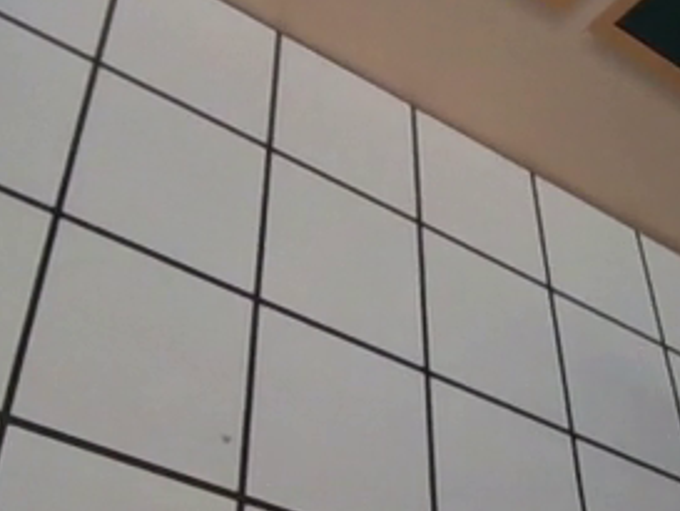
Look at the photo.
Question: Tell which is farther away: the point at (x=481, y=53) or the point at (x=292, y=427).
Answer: point at (x=481, y=53)

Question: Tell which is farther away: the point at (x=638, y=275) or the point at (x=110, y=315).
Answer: point at (x=638, y=275)

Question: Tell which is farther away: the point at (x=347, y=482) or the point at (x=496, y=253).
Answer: point at (x=496, y=253)

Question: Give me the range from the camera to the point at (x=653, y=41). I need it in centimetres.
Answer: 59.4

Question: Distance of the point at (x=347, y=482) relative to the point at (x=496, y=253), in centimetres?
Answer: 21.3

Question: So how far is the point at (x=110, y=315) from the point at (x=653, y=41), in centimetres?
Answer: 37.1

